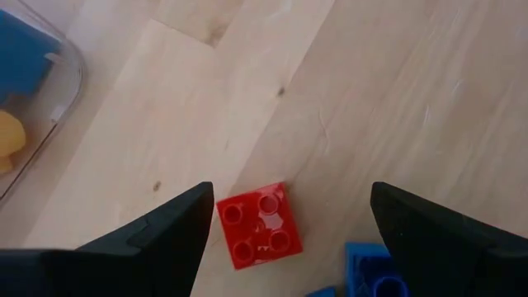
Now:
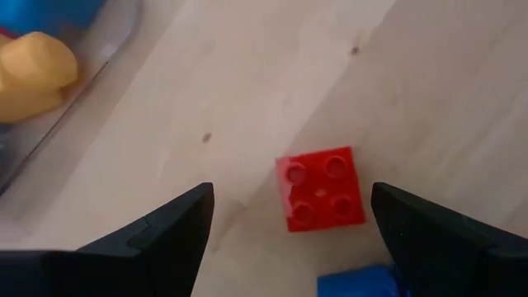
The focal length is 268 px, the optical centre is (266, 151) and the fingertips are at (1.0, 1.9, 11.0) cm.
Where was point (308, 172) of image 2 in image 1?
[246, 210]
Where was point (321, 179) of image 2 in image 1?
[259, 216]
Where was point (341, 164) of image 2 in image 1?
[277, 200]
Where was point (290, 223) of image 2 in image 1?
[235, 262]
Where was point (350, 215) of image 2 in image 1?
[286, 247]
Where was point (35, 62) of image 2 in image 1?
out of view
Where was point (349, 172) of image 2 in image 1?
[283, 207]
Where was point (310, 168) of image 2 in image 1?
[249, 207]
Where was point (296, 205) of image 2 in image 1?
[236, 244]
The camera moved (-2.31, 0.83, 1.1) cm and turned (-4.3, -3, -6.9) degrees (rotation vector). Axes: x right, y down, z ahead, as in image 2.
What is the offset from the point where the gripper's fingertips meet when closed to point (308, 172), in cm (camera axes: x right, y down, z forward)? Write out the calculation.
Same point in image 1: (246, 210)
Lens distortion: small
Corrected for the turn = (246, 210) rotated by (4.3, 3, 6.9) degrees = (255, 187)
Shift in x = 255 − 308 = -53 px
Pixels from centre = 255 − 266 = -11 px
Depth = (focal length × move right − pixels from centre × move ahead) / shift = (268 × (-2.31) − (-11) × 1.1) / (-53) = (-619.08 − (-12.1)) / (-53) = -606.98 / (-53) = 11.5 cm
Right of the camera = (x − centre x) × depth / focal length = (308 − 266) × 11.5 / 268 = 1.8 cm
Down from the camera = (y − centre y) × depth / focal length = (172 − 151) × 11.5 / 268 = 0.9 cm
From the fingertips = (right, down, depth) − fingertips = (1.8, 0.9, 11.5) − (1.0, 1.9, 11.0) = (0.8, -1.0, 0.5) cm
Between the fingers? maybe
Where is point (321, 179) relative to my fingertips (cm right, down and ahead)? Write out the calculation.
Same point in image 1: (259, 216)
Lens distortion: small
Corrected for the turn = (259, 216) rotated by (4.3, 3, 6.9) degrees = (267, 195)
Shift in x = 267 − 321 = -54 px
Pixels from centre = 267 − 266 = 1 px
Depth = (focal length × move right − pixels from centre × move ahead) / shift = (268 × (-2.31) − 1 × 1.1) / (-54) = (-619.08 − 1.1) / (-54) = -620.18 / (-54) = 11.5 cm
Right of the camera = (x − centre x) × depth / focal length = (321 − 266) × 11.5 / 268 = 2.4 cm
Down from the camera = (y − centre y) × depth / focal length = (179 − 151) × 11.5 / 268 = 1.2 cm
From the fingertips = (right, down, depth) − fingertips = (2.4, 1.2, 11.5) − (1.0, 1.9, 11.0) = (1.4, -0.7, 0.5) cm
Between the fingers? maybe
